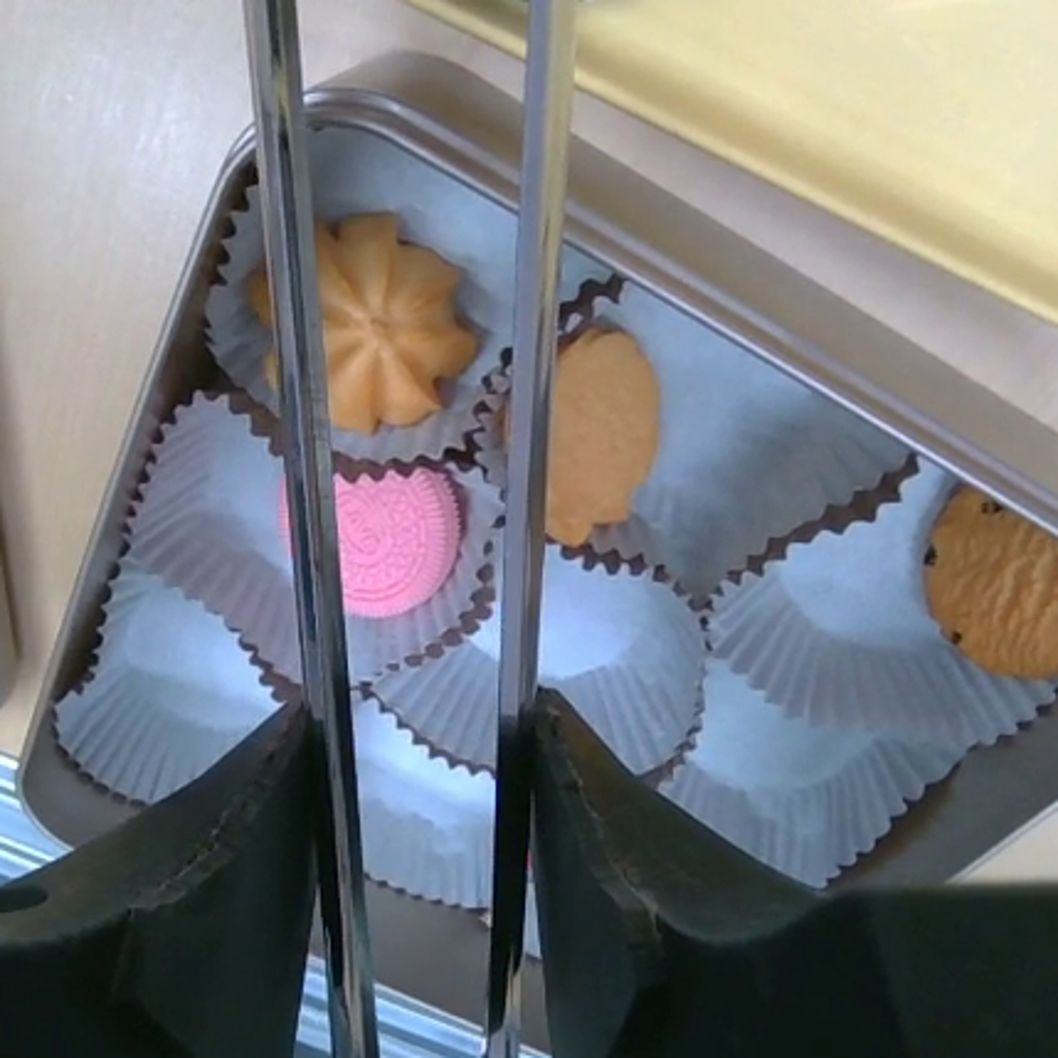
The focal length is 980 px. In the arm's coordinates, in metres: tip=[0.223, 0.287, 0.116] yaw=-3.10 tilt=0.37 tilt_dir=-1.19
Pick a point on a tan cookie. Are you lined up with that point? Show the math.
Tan cookie: at (1017, 600)
Where the gripper would land: (479, 508)
Offset right in the image ≈ 0.108 m
Offset up in the image ≈ -0.007 m
Image right, in the arm's axes = (cos(yaw), sin(yaw)) = (cos(-3.10), sin(-3.10)) = (-0.999, -0.042)
Image up, in the arm's axes = (-sin(yaw), cos(yaw)) = (0.042, -0.999)
Move = offset right × image right + offset up × image up = 0.108 × (-0.999, -0.042) + (-0.007) × (0.042, -0.999) = (-0.108, 0.002) m
New position = tip + move = (0.223, 0.287) + (-0.108, 0.002) = (0.115, 0.289) m
Length of the move = √((-0.108)² + 0.002²) = 0.108 m
Lined up (within 0.02 m)? 0.108 ≥ 0.02, so no
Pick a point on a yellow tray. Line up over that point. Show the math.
Yellow tray: at (1044, 139)
Where the gripper would land: (479, 508)
Offset right in the image ≈ 0.101 m
Offset up in the image ≈ 0.073 m
Image right, in the arm's axes = (cos(yaw), sin(yaw)) = (cos(-3.10), sin(-3.10)) = (-0.999, -0.042)
Image up, in the arm's axes = (-sin(yaw), cos(yaw)) = (0.042, -0.999)
Move = offset right × image right + offset up × image up = 0.101 × (-0.999, -0.042) + 0.073 × (0.042, -0.999) = (-0.098, -0.077) m
New position = tip + move = (0.223, 0.287) + (-0.098, -0.077) = (0.125, 0.210) m
Length of the move = √((-0.098)² + (-0.077)²) = 0.125 m
Lined up before the move (within 0.02 m)? 0.125 ≥ 0.02, so no
